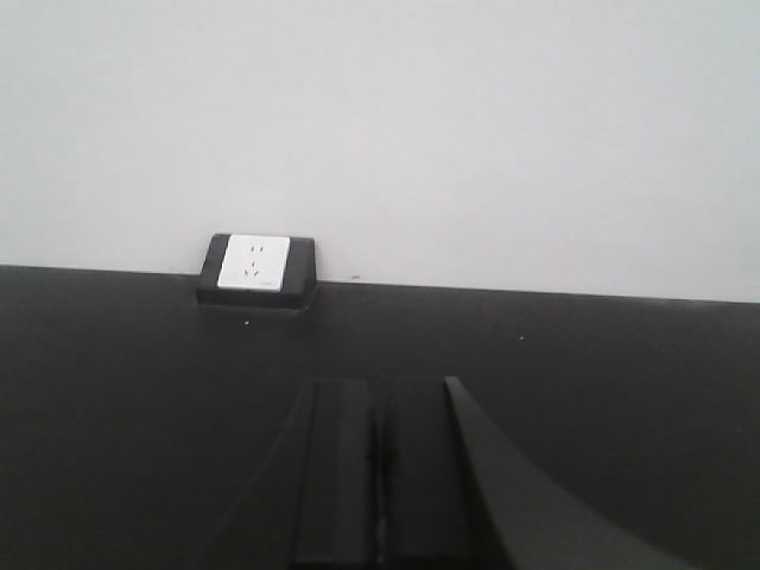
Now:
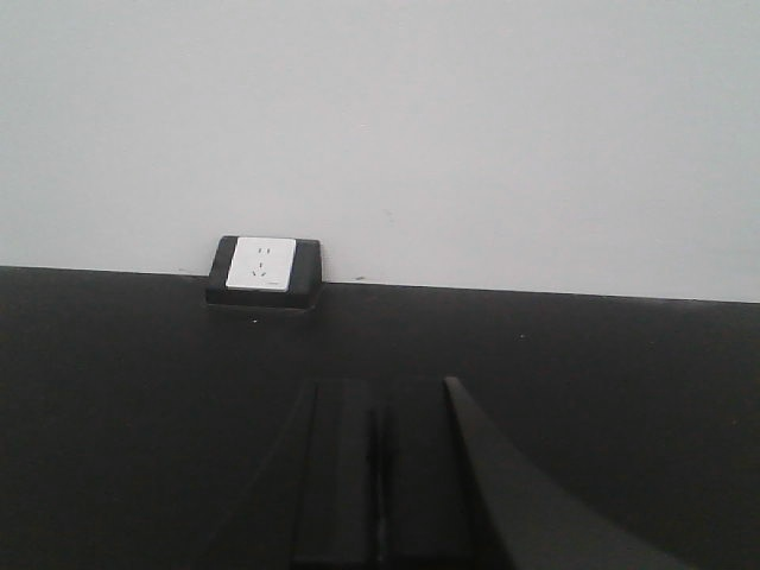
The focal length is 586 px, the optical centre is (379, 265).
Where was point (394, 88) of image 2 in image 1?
[390, 82]
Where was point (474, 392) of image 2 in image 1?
[471, 396]
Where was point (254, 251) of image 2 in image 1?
[247, 249]
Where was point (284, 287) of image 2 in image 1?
[277, 287]
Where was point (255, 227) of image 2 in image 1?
[248, 224]
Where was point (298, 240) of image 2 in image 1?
[292, 238]
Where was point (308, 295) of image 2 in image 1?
[301, 295]
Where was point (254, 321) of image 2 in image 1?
[246, 322]
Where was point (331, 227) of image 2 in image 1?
[326, 225]
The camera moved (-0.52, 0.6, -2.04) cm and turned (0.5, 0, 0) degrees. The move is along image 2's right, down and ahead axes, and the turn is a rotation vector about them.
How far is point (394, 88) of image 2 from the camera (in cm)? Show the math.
Match in image 1: (390, 82)
Lens distortion: small
Corrected for the turn = (390, 82) rotated by (-0.5, 0, 0) degrees = (390, 88)
Disparity in x = 390 − 394 = -4 px, too small to triangulate
Depth ≈ 76.9 cm
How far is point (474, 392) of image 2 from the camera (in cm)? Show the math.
Match in image 1: (471, 396)
Lens distortion: small
Corrected for the turn = (471, 396) rotated by (-0.5, 0, 0) degrees = (471, 401)
Disparity in y = 401 − 392 = 9 px, too small to triangulate
Depth ≈ 63.9 cm
